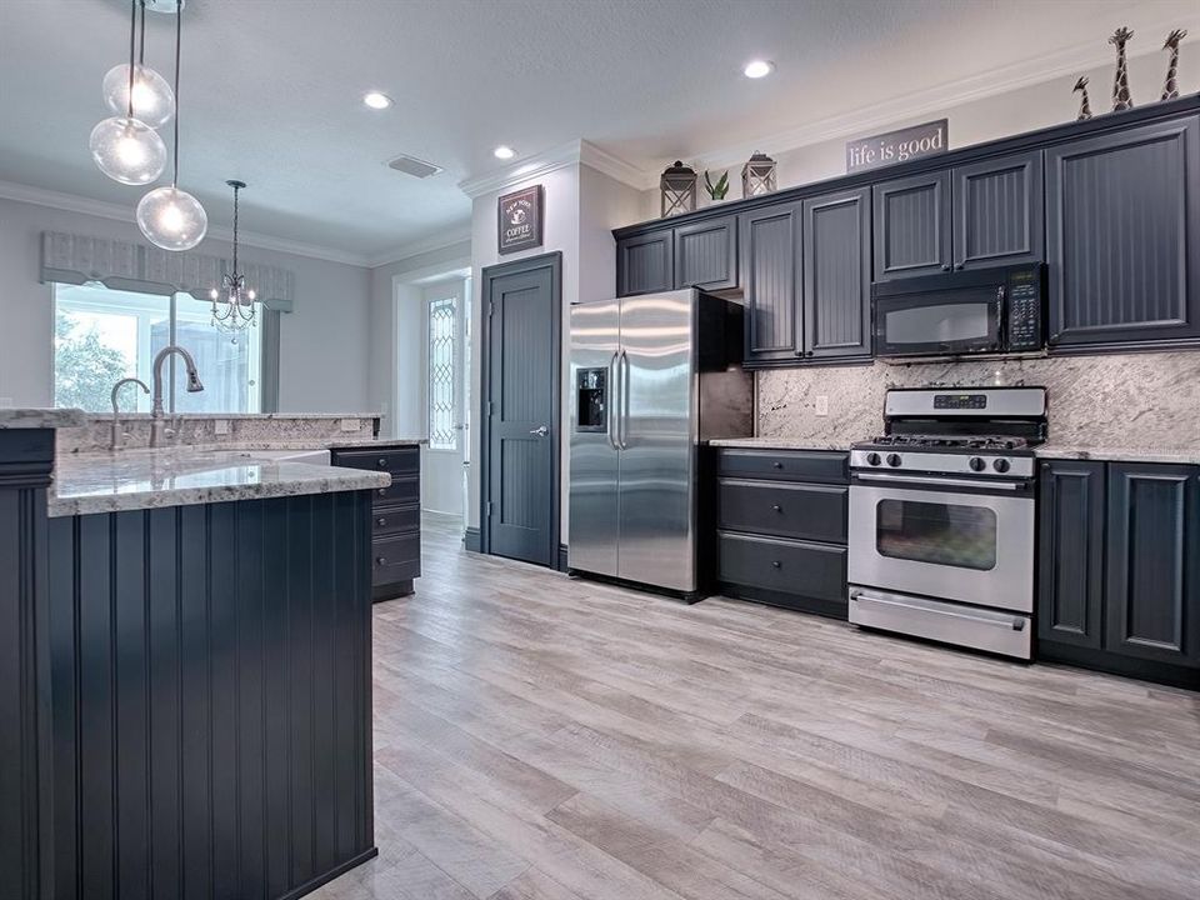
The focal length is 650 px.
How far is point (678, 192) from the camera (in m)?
4.355
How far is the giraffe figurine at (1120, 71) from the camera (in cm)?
284.8
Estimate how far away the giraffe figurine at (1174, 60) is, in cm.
276.0
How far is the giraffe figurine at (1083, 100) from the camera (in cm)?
292.8
